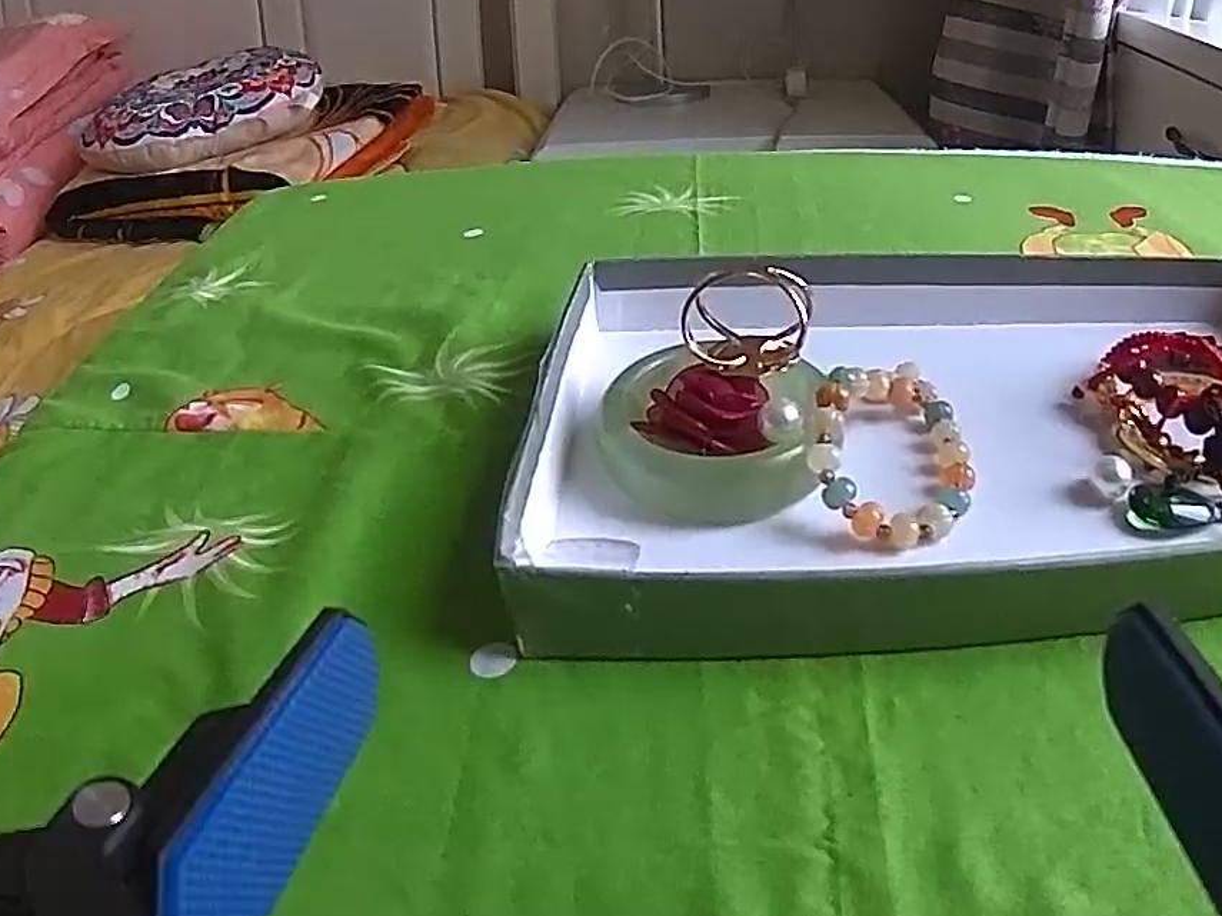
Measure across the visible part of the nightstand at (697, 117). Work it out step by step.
Physical size ≈ 51.7 cm
Edges: (552, 122), (905, 112)
Size in pixels = sqrt((905 - 552)^2 + (122 - 112)^2) = 353 px
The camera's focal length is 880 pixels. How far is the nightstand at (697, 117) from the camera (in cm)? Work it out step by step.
Distance = focal length * physical size / size in pixels = 880 * 51.7 / 353 = 128.9 cm
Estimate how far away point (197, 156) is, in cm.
94.2
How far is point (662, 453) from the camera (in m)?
0.255
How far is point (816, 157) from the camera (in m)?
0.554
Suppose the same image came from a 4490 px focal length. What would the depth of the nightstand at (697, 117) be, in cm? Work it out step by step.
Distance = focal length * physical size / size in pixels = 4490 * 51.7 / 353 = 657.6 cm
